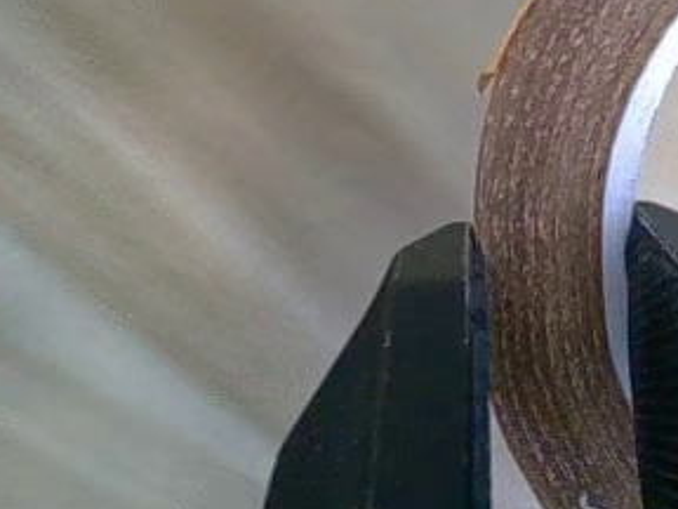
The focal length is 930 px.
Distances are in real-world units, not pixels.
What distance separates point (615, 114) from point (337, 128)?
0.070m

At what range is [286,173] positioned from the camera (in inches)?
5.95

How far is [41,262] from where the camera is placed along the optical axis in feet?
0.425

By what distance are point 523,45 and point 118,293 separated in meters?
0.070

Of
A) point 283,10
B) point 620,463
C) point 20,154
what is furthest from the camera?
point 283,10

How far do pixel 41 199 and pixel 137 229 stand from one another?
14mm

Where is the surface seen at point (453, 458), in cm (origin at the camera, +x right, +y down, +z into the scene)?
(0.8, 1.4, 6.4)

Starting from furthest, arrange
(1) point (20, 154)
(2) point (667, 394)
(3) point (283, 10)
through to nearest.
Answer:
1. (3) point (283, 10)
2. (1) point (20, 154)
3. (2) point (667, 394)

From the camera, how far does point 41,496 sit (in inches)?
5.23

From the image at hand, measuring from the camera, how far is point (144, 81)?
0.446 feet

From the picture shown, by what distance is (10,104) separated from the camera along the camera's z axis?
0.125 meters

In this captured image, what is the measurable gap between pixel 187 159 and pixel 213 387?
35mm

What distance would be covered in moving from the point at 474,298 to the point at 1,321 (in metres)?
0.071

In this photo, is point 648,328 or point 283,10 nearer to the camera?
point 648,328

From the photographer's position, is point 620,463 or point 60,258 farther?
point 60,258

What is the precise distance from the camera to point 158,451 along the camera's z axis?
143 mm

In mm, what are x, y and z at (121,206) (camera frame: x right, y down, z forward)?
(-30, -7, 135)

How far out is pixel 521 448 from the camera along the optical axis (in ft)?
0.332

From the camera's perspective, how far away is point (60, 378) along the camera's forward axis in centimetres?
13.3

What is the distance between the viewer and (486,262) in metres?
0.095

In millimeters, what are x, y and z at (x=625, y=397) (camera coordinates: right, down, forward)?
(30, 15, 96)

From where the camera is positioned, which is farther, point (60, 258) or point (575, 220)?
point (60, 258)

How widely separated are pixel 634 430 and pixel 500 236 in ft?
0.079
